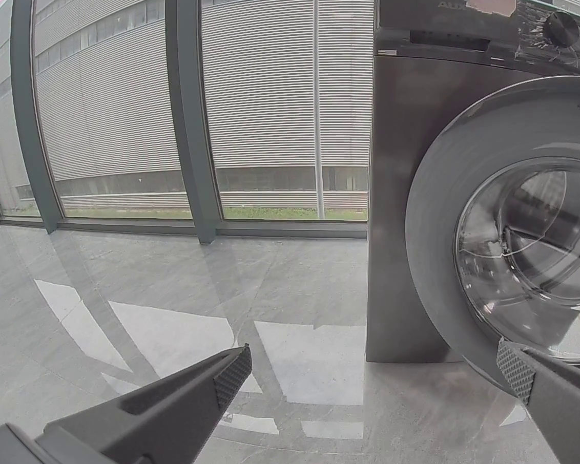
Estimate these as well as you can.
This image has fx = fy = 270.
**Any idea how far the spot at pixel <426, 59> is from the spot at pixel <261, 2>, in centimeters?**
approx 99.6 cm

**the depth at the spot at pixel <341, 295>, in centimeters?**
Maybe 92.6 cm.

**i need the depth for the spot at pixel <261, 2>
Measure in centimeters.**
About 91.4 cm from the camera.

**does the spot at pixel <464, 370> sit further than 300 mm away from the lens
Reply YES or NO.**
YES

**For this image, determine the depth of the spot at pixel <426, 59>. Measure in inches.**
Maybe 11.7 in.

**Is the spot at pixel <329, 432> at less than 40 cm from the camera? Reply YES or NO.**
NO

